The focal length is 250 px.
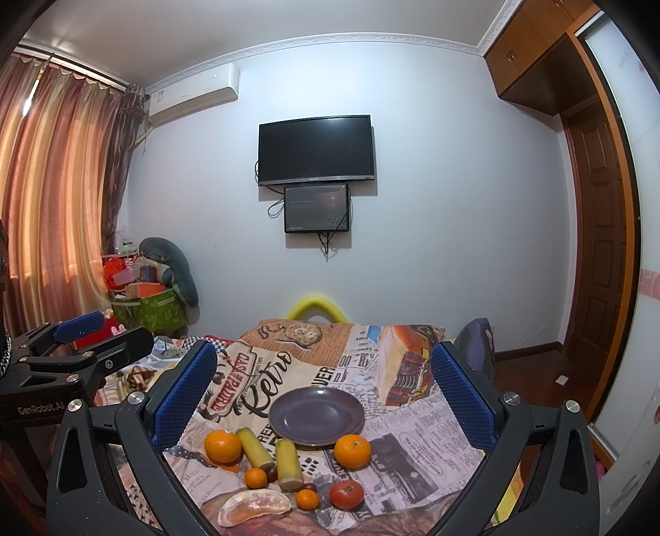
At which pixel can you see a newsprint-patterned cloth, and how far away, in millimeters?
(413, 428), 417 millimeters

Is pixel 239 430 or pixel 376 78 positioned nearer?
pixel 239 430

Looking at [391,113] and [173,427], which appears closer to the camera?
[173,427]

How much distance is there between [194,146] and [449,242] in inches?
76.70

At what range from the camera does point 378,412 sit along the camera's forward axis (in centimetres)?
47.9

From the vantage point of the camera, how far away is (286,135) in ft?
4.726

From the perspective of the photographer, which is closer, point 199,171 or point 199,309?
point 199,171

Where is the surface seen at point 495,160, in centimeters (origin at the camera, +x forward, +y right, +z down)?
(134.9, 120.2, -78.7)

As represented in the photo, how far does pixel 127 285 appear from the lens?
4.439 feet

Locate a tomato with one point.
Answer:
[345,494]

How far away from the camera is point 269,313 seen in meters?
1.698

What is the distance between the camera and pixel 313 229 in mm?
1501

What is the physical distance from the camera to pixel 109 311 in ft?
2.984

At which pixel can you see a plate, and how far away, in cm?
(317,417), 47.1 cm

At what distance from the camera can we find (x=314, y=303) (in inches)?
63.27

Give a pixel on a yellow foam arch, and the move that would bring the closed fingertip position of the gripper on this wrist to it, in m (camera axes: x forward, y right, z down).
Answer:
(318, 309), offset (1.495, -0.026, 0.193)

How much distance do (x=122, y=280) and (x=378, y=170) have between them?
184.1 cm

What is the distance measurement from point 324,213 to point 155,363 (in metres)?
1.179

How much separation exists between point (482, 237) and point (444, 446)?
1485 mm

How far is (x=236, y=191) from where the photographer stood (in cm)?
160.5

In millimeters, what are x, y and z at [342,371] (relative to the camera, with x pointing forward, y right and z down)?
(674, 55, 275)
